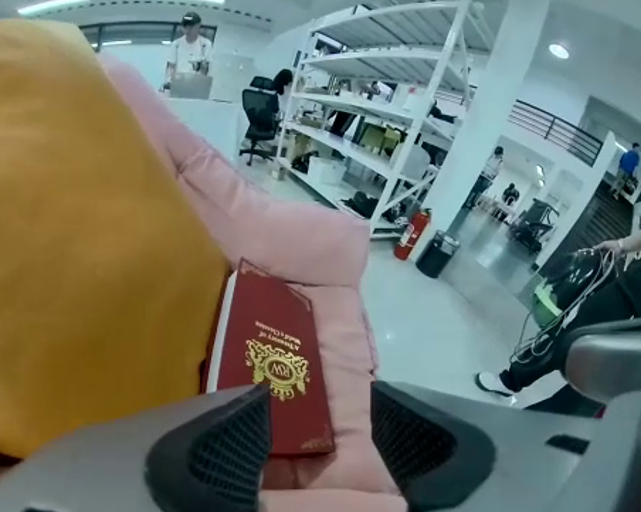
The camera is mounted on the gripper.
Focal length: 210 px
Can you tell if the point at [470, 341] is more than 75 inches away from the camera? (Y/N)
N
Can you tell if the book seen at [275, 366] is more than 4 inches away from the camera? (Y/N)
Y
Can you tell if the point at [322, 406] is more than 20 inches away from the camera? (Y/N)
N
Can you tell if the point at [309, 332] is more than 8 inches away from the camera? (Y/N)
Y
Can you tell if the point at [264, 360] is more than 12 inches away from the camera? (Y/N)
N
Can you tell if the point at [307, 108] is more than 330 inches away from the camera? (Y/N)
N
